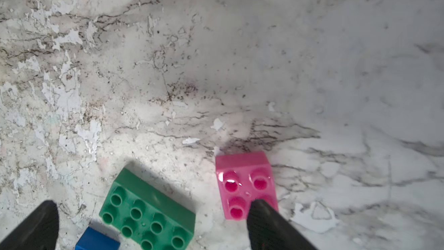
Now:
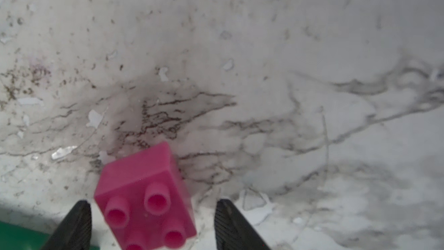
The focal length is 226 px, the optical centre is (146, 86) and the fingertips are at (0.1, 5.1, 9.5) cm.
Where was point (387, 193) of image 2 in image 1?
[443, 241]
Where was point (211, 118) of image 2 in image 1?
[299, 143]
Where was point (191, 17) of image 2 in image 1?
[298, 75]
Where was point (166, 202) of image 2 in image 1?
[266, 186]
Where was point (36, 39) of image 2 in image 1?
[195, 68]
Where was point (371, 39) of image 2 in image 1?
[436, 115]
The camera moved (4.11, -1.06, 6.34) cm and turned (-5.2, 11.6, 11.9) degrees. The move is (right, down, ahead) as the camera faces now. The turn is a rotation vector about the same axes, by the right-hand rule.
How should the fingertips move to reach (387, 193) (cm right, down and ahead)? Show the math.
In image 1: (443, 241)
Lens distortion: small, but non-square pixels can throw off triangulation
Depth by eye ≈ 10.3 cm
Right of the camera ≈ 11.0 cm
Down from the camera ≈ 4.6 cm
Offset = (right, down, depth) − fingertips = (11.0, 4.6, 10.3) − (0.1, 5.1, 9.5) = (10.9, -0.5, 0.8) cm
Between the fingers? no
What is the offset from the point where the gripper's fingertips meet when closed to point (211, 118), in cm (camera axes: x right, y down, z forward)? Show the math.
In image 1: (299, 143)
Lens distortion: small
With the camera's turn undone = (299, 143) rotated by (5.2, -11.6, -11.9) degrees = (244, 93)
Parallax in x = 244 − 211 = 33 px
Pixels from centre = 244 − 146 = 98 px
Depth = (focal length × move right − pixels from centre × move ahead) / parallax = (226 × 4.11 − 98 × 6.34) / 33 = (928.86 − 621.32) / 33 = 307.54 / 33 = 9.3 cm
Right of the camera = (x − centre x) × depth / focal length = (211 − 146) × 9.3 / 226 = 2.7 cm
Down from the camera = (y − centre y) × depth / focal length = (118 − 86) × 9.3 / 226 = 1.3 cm
Offset = (right, down, depth) − fingertips = (2.7, 1.3, 9.3) − (0.1, 5.1, 9.5) = (2.6, -3.8, -0.2) cm
Between the fingers? no
